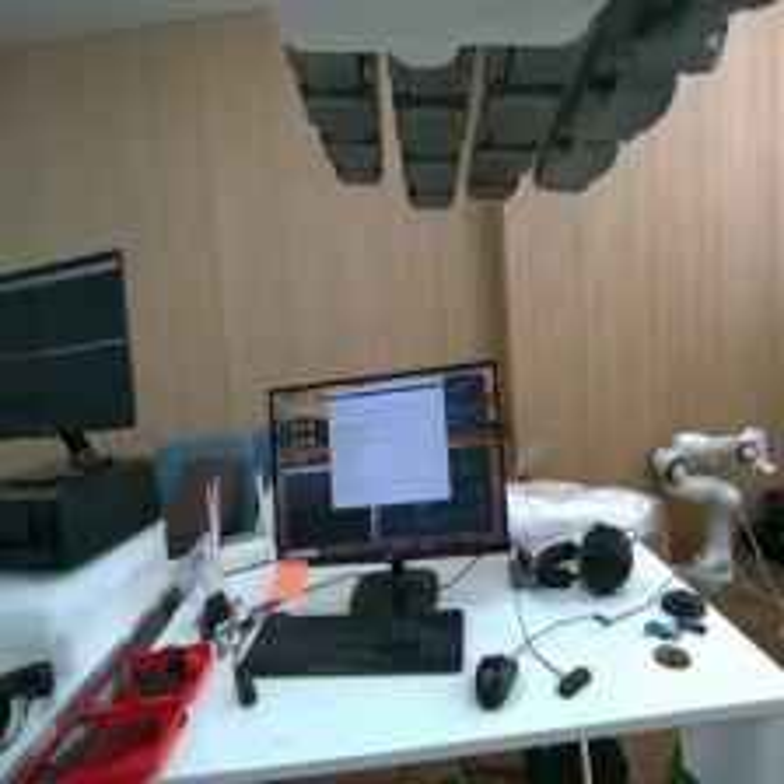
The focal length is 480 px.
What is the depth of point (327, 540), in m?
1.116
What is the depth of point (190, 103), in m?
2.741
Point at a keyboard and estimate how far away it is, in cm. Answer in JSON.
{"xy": [355, 645], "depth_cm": 95.1}
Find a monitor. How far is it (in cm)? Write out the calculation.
Location: (390, 470)
Edges: (278, 497), (501, 483)
Size in the image = √((501 − 278)² + (497 − 483)²) = 223 px
True size ≈ 51.9 cm
Distance from the camera = focal length × true size ÷ size in the image = 480 × 51.9 ÷ 223 = 111.7 cm
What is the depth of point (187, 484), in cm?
241.0
